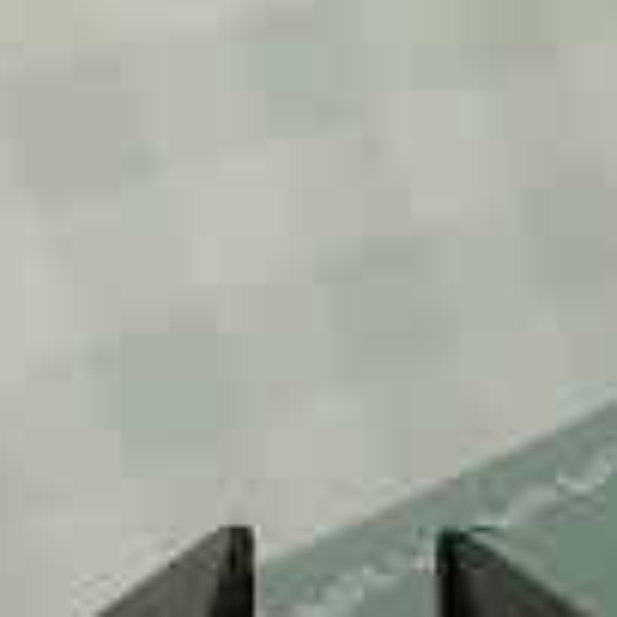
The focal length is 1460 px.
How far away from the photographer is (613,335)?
0.497m

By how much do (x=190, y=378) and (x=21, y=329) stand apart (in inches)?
2.03

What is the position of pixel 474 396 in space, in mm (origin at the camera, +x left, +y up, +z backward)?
(-54, -28, -469)

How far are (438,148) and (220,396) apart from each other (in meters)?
0.112

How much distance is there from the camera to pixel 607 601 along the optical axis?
1.588 feet

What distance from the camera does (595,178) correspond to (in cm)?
50.0

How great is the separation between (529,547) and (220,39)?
19.0 centimetres

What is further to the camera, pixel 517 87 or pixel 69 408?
pixel 517 87

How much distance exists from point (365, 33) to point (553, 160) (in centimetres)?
8.0

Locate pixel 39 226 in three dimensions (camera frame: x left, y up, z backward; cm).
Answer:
(7.5, 2.3, -40.9)

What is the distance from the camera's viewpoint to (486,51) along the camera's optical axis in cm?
48.5

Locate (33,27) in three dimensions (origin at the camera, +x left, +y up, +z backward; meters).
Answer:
(0.077, 0.079, -0.415)

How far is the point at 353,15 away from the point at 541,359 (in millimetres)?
128

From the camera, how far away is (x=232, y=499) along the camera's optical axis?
427 millimetres

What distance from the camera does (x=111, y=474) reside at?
0.411 meters

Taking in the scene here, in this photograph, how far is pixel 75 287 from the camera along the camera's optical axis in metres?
0.412

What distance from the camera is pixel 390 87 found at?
0.466 meters

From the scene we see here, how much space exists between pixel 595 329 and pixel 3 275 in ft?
0.668

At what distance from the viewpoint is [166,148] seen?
1.408 feet
